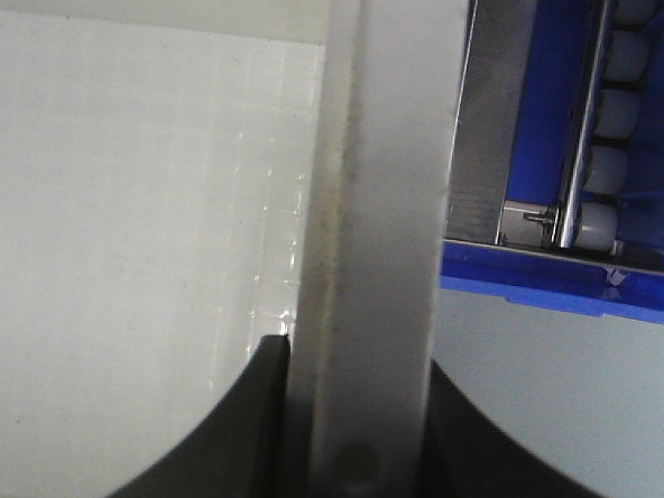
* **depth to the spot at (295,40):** 28.0 cm
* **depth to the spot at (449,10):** 7.6 cm
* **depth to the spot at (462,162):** 33.1 cm
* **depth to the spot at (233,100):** 28.5 cm
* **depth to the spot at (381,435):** 7.9 cm
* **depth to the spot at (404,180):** 7.7 cm
